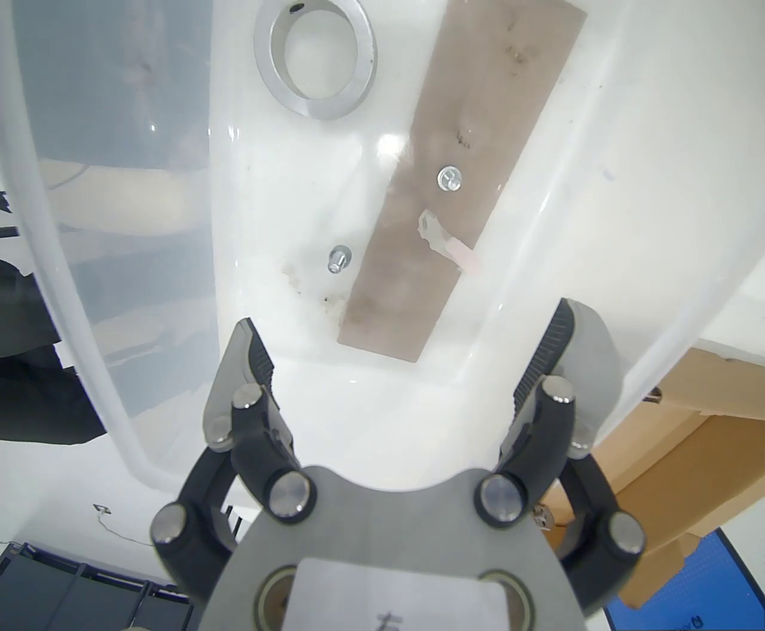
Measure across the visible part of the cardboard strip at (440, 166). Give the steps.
True size ~ 5.7 cm
Edges: (404, 150), (500, 193)
Size in pixels = sqrt((500 - 404)**2 + (193 - 150)**2) = 105 px
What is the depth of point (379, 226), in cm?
16.5
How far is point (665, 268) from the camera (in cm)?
18.2
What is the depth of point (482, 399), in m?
0.25
